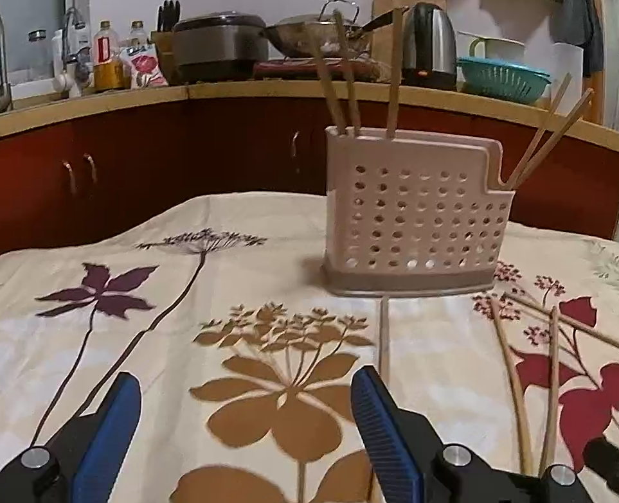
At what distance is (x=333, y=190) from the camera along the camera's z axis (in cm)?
33.9

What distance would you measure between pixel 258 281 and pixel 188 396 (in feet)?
0.540

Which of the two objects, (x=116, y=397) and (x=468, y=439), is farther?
(x=468, y=439)

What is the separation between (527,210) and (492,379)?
24.24 inches

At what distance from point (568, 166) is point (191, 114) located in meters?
0.944

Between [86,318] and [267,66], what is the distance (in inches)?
34.84

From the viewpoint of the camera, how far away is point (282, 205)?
2.120 feet

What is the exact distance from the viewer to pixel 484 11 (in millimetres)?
1044

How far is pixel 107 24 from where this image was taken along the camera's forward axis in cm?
104.8

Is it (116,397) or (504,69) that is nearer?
(116,397)

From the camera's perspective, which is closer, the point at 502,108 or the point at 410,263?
the point at 410,263

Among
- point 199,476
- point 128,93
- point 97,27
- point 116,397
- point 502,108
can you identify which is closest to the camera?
point 116,397

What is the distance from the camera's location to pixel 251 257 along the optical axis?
42.8 centimetres

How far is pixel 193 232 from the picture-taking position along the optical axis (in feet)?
1.770

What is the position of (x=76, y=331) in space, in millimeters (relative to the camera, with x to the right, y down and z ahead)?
(-196, 67, 286)

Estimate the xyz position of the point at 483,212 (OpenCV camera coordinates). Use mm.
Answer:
(165, -38, 346)

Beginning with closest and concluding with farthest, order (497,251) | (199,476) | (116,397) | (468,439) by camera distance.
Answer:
(116,397) < (199,476) < (468,439) < (497,251)

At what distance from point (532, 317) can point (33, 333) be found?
0.467m

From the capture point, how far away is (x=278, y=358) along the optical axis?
280mm

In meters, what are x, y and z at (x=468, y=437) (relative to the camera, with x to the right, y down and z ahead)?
(0.105, 0.113, 0.215)

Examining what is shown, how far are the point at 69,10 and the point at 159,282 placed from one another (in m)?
1.219

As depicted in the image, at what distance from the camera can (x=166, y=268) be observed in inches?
15.63

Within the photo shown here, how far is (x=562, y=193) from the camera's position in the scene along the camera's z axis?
704 mm
